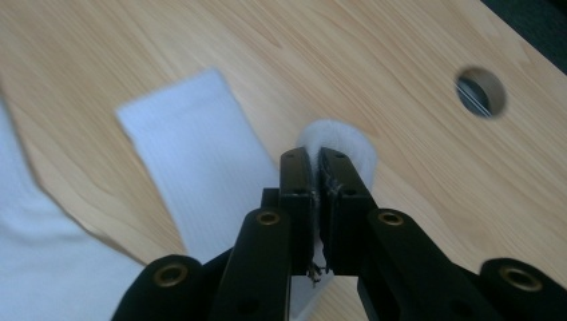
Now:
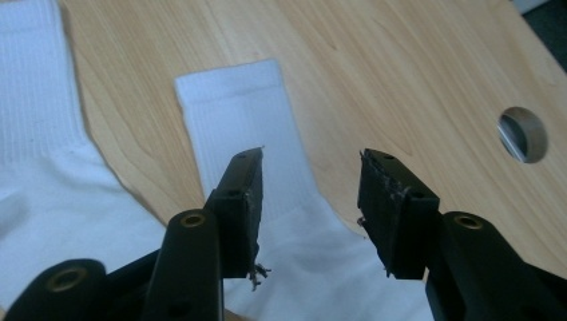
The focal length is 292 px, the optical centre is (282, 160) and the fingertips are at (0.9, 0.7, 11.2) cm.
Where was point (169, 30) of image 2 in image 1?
[105, 62]
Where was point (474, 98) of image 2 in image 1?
[426, 66]
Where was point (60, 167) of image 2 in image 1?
[15, 226]
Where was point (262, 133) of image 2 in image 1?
[221, 145]
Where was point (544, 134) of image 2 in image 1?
[501, 87]
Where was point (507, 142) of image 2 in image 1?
[470, 101]
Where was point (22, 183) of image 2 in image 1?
out of view
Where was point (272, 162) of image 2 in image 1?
[237, 173]
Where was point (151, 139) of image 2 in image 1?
[109, 177]
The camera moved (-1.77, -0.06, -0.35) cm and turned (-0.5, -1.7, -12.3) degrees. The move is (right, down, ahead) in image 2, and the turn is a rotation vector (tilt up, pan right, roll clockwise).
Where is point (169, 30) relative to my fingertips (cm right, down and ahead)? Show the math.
In image 1: (105, 62)
Lens distortion: small
With the camera's turn undone = (105, 62) rotated by (0.5, 1.7, 12.3) degrees = (141, 27)
Shift in x = 141 - 169 = -28 px
Pixels from centre = 141 - 282 = -141 px
Depth = (focal length · move right - pixels from centre · move ahead) / shift = (292 · (-1.77) - (-141) · (-0.35)) / (-28) = (-516.84 - 49.35) / (-28) = -566.19 / (-28) = 20.2 cm
Right of the camera = (x - centre x) · depth / focal length = (169 - 282) · 20.2 / 292 = -7.8 cm
Down from the camera = (y - centre y) · depth / focal length = (30 - 160) · 20.2 / 292 = -9.0 cm
From the fingertips = (right, down, depth) - fingertips = (-7.8, -9.0, 20.2) - (0.9, 0.7, 11.2) = (-8.7, -9.7, 9.0) cm
Would closing now pinch that exact spot? no
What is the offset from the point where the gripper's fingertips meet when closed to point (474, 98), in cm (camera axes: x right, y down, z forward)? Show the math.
In image 1: (426, 66)
Lens distortion: small
With the camera's turn undone = (426, 66) rotated by (0.5, 1.7, 12.3) degrees = (455, 96)
Shift in x = 455 - 474 = -19 px
Pixels from centre = 455 - 282 = 173 px
Depth = (focal length · move right - pixels from centre · move ahead) / shift = (292 · (-1.77) - 173 · (-0.35)) / (-19) = (-516.84 - (-60.55)) / (-19) = -456.29 / (-19) = 24.0 cm
Right of the camera = (x - centre x) · depth / focal length = (474 - 282) · 24.0 / 292 = 15.8 cm
Down from the camera = (y - centre y) · depth / focal length = (98 - 160) · 24.0 / 292 = -5.1 cm
From the fingertips = (right, down, depth) - fingertips = (15.8, -5.1, 24.0) - (0.9, 0.7, 11.2) = (14.9, -5.8, 12.8) cm
Would closing now pinch that exact spot? no
